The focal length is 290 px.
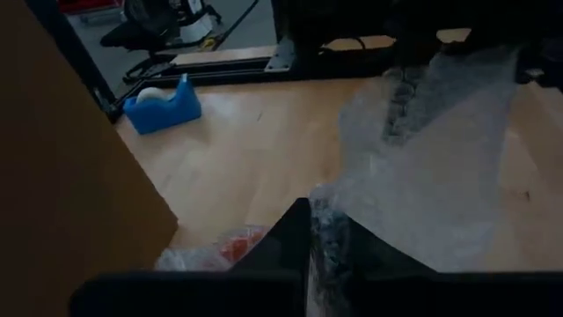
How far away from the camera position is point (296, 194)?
0.333 meters

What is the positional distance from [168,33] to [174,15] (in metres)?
0.262

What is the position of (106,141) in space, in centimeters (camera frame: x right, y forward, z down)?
(-14.5, 23.2, -1.6)

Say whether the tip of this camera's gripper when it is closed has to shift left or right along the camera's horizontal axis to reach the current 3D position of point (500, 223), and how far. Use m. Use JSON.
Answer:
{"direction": "right", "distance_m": 0.193}

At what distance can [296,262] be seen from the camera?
60 millimetres

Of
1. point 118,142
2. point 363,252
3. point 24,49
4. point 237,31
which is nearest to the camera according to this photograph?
point 363,252

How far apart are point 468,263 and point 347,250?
235mm

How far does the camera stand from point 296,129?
1.397 ft

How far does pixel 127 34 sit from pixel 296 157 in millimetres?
2259

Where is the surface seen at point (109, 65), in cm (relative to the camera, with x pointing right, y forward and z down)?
(-155.4, 251.6, -85.3)

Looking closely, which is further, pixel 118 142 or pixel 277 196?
pixel 277 196

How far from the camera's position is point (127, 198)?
0.254 meters

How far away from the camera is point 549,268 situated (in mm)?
230

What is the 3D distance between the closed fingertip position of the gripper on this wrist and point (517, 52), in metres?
0.141

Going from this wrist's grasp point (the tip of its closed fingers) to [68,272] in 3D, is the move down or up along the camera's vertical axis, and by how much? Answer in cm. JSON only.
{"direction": "down", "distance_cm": 6.2}

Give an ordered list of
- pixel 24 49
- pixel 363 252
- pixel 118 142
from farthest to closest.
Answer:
pixel 118 142
pixel 24 49
pixel 363 252

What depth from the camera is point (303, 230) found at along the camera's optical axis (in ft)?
0.253

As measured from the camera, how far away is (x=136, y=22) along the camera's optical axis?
2.091 m

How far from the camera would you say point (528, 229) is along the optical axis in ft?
0.839

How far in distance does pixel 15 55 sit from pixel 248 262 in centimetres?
20.9

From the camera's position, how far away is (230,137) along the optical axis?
1.440ft

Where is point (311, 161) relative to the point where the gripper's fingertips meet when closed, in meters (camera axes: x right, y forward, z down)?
(0.026, 0.259, -0.019)

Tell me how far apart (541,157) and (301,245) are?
373 millimetres

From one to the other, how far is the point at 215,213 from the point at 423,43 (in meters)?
0.269

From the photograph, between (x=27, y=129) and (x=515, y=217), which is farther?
(x=515, y=217)

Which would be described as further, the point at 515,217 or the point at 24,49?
the point at 515,217

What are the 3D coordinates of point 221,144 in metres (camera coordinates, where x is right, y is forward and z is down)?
(-0.095, 0.432, -0.025)
